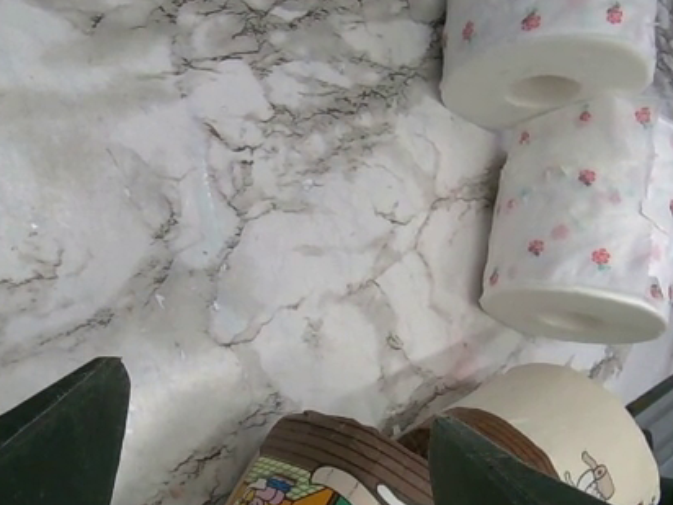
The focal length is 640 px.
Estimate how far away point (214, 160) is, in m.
0.288
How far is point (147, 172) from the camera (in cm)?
26.8
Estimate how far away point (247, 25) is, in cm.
29.7
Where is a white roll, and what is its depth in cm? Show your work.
Pixel: (548, 28)
Edges: (446, 40), (654, 40)
Apparent span = 654 - 446 = 208 px
Physical span ≈ 10.5 cm
Distance = focal length × physical span / apparent span = 640 × 10.5 / 208 = 32.3 cm
